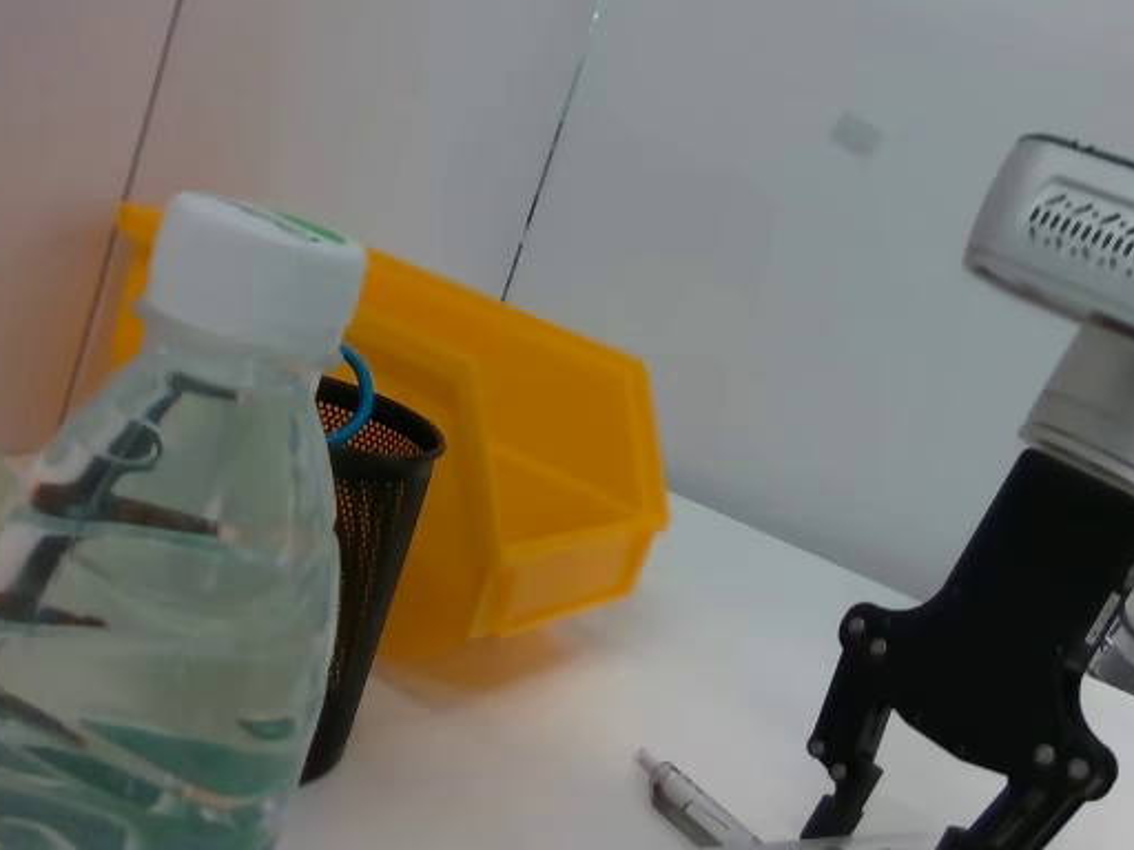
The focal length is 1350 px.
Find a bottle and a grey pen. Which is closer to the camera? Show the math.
Bottle: pixel (153, 563), depth ≈ 20.1 cm
Grey pen: pixel (687, 804), depth ≈ 44.8 cm
Comparison: 20.1 < 44.8
Closer to the camera: bottle
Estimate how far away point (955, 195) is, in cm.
85.5
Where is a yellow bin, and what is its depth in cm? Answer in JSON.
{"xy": [530, 477], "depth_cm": 59.2}
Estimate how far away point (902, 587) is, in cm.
87.1
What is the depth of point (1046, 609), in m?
0.387
